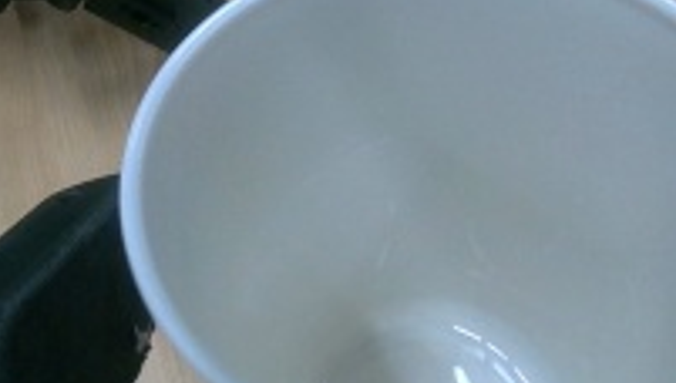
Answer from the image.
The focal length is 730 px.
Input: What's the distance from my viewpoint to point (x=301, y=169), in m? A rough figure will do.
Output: 0.11 meters
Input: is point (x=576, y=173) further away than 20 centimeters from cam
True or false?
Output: false
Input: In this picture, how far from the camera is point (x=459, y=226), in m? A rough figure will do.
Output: 0.13 meters
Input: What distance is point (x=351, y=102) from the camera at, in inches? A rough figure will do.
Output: 4 inches
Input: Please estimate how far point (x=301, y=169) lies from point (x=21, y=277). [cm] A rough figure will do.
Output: 5 centimeters
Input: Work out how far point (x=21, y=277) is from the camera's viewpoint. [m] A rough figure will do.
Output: 0.07 meters
